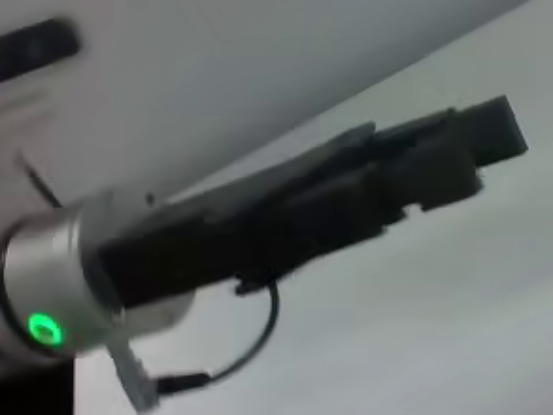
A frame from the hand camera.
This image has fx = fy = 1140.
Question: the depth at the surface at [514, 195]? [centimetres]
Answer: It's 59 cm away.

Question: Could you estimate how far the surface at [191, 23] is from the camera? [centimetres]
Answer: Depth: 74 cm.

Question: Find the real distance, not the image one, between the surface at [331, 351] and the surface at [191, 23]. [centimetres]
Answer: It's about 27 cm.

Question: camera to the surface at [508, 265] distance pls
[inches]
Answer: I'd say 21 in.

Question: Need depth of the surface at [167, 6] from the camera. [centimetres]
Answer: 73 cm, roughly.

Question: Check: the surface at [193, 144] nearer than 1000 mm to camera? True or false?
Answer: True

